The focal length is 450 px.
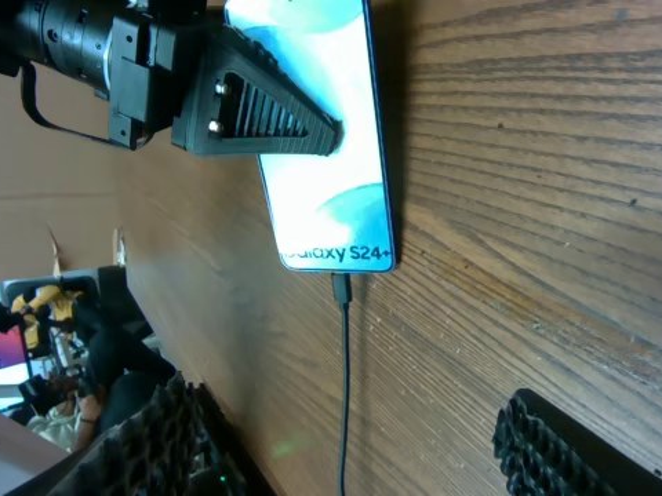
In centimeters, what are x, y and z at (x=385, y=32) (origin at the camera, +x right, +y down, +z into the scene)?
(3.1, -12.2, 24.9)

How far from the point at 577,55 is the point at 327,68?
0.383 ft

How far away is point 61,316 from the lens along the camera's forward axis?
3245 millimetres

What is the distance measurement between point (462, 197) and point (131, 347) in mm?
2285

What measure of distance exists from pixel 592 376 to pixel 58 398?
7.364 feet

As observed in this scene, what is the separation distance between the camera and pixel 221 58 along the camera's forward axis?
0.220 meters

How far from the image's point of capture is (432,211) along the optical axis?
0.241m

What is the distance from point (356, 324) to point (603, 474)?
258 millimetres

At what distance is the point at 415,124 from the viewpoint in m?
0.241

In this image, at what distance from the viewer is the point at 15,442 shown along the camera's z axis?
34.0cm

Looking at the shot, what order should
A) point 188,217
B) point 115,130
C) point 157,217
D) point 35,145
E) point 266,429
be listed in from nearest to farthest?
point 115,130 < point 266,429 < point 188,217 < point 157,217 < point 35,145

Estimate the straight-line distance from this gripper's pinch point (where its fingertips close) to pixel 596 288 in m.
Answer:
0.132

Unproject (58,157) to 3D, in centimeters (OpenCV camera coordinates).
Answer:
(-46.7, -15.6, 79.8)

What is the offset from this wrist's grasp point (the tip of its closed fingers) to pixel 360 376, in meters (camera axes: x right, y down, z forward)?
(0.015, 0.058, 0.225)

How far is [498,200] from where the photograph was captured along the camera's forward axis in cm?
20.7

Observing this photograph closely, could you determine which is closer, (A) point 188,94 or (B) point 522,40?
(B) point 522,40

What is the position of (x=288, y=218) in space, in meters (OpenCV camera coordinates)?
(-0.025, -0.018, 0.275)

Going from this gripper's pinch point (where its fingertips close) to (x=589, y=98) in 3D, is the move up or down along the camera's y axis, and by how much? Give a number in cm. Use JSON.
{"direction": "up", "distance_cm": 9.3}

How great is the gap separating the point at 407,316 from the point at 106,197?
761mm

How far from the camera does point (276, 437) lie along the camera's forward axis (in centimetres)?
45.4

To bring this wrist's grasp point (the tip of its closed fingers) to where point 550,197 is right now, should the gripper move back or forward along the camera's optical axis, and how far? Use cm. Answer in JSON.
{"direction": "forward", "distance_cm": 9.1}

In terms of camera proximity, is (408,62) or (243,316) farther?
(243,316)

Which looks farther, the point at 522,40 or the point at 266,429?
the point at 266,429

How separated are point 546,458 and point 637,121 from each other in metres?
0.137

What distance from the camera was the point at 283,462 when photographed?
0.448 metres

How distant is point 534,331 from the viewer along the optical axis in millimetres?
202

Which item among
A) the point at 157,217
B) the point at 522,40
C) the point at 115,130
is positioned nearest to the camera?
the point at 522,40
